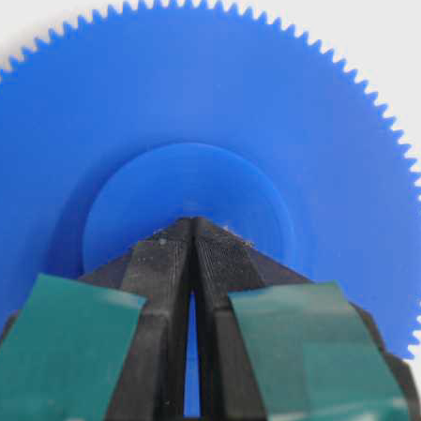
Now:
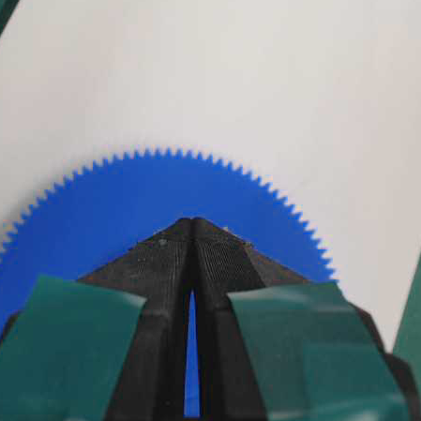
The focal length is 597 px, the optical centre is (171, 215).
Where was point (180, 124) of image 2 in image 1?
out of view
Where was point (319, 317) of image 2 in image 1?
on the gripper
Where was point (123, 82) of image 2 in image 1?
out of view
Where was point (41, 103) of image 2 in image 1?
out of view
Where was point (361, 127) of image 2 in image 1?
out of view
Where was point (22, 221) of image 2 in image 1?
out of view
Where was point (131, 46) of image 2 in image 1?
out of view
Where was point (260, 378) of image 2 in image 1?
on the gripper
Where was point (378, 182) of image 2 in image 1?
out of view
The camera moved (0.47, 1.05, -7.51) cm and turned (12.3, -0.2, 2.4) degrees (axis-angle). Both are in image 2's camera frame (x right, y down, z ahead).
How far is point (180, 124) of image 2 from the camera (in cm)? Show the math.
Match in image 1: out of view, so can't triangulate
Depth by eye ≈ 27.7 cm
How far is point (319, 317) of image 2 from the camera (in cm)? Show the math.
Match in image 1: it moves with the camera, so can't triangulate
Depth by eye ≈ 8.2 cm
